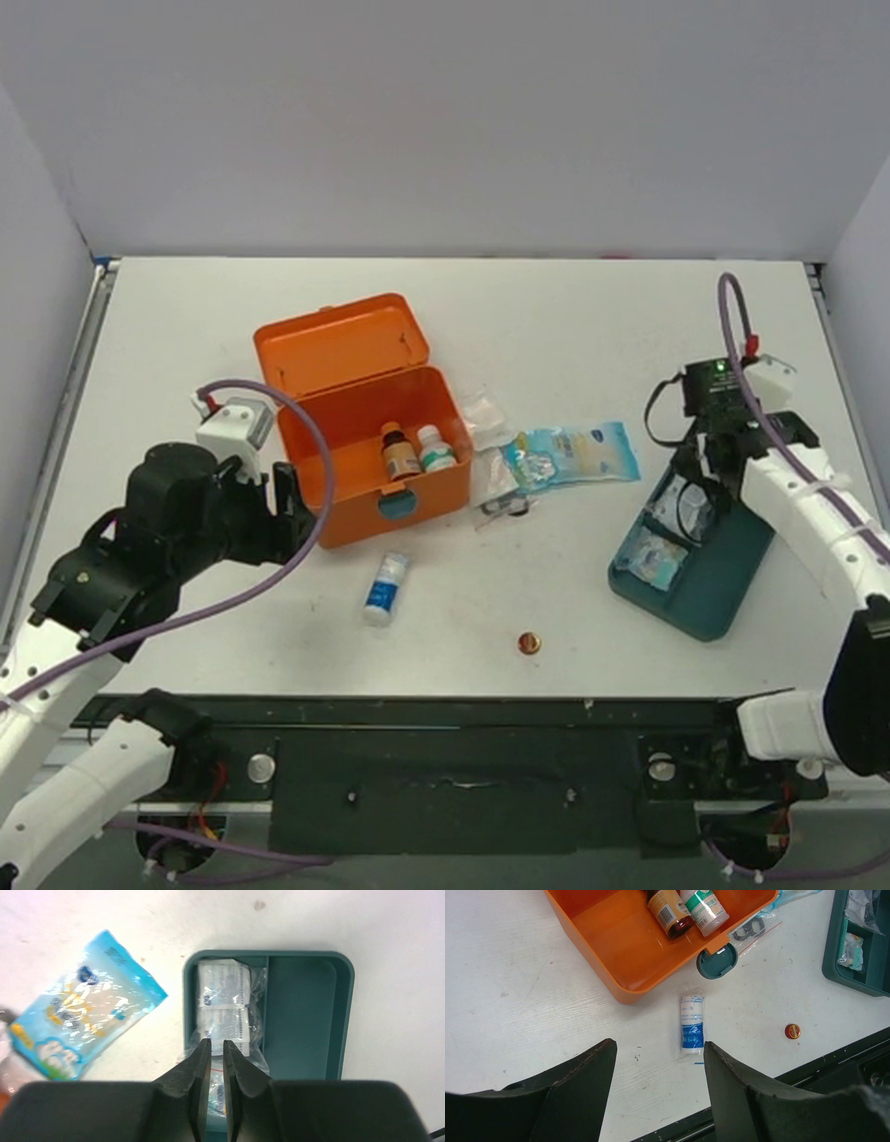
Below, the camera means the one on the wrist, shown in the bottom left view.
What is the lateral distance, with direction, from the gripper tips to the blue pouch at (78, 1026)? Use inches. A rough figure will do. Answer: left 6
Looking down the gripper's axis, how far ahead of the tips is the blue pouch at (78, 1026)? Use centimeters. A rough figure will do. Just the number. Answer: 6
